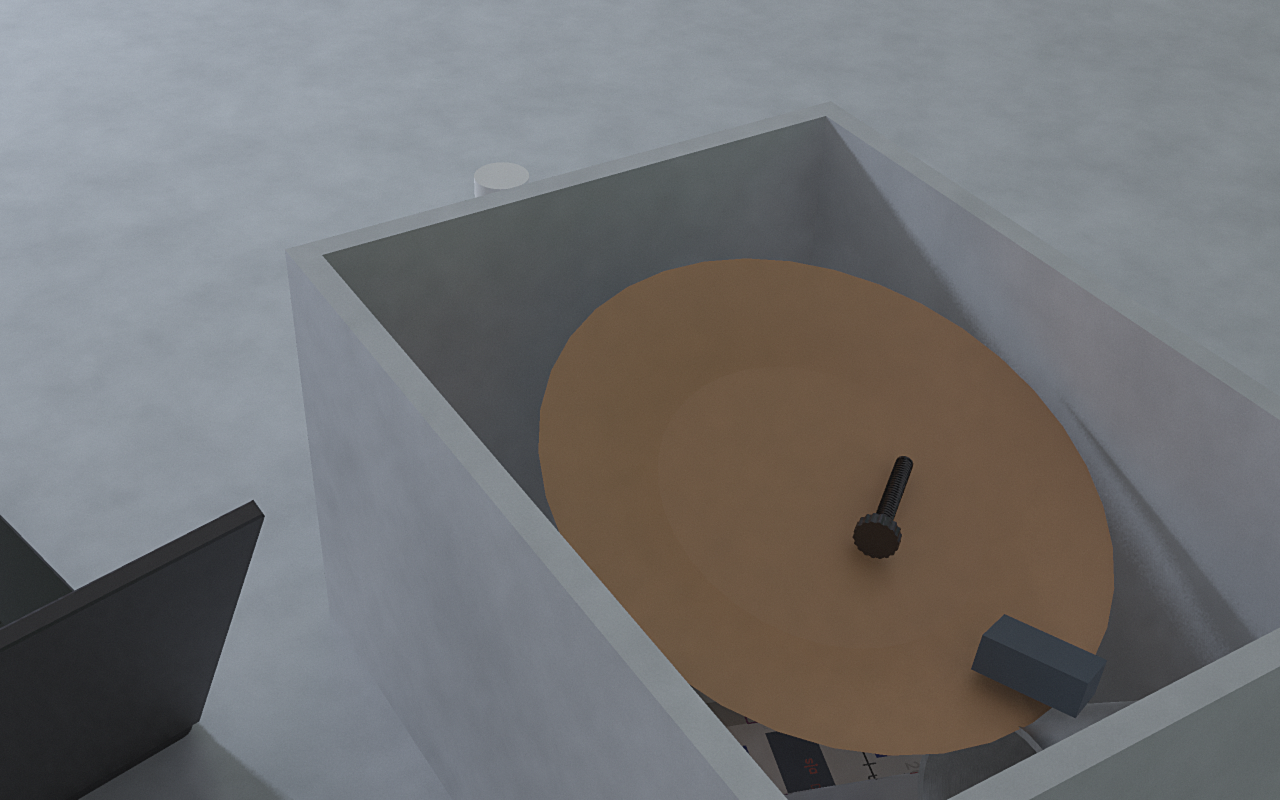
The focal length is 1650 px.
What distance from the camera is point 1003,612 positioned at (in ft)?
2.208

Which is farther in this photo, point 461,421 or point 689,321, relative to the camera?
point 689,321

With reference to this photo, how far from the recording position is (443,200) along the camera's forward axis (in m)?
1.206

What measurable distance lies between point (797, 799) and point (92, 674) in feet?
1.004

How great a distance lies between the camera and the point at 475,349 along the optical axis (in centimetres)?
80.3

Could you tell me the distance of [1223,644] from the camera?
27.93 inches

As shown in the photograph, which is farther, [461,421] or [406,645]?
[406,645]

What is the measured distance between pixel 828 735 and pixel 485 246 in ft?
0.964

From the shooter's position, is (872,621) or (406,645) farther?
(406,645)

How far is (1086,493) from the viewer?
2.354 ft

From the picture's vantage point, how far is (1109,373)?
720mm

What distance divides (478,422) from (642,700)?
0.322 metres

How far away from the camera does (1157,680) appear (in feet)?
2.473

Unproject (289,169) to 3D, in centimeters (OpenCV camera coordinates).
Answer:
(-26.2, -17.3, 123.8)

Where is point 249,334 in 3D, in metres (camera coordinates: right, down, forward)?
(-0.251, -0.042, 1.063)

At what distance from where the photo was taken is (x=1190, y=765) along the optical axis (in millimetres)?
541

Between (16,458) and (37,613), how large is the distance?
1.355 feet
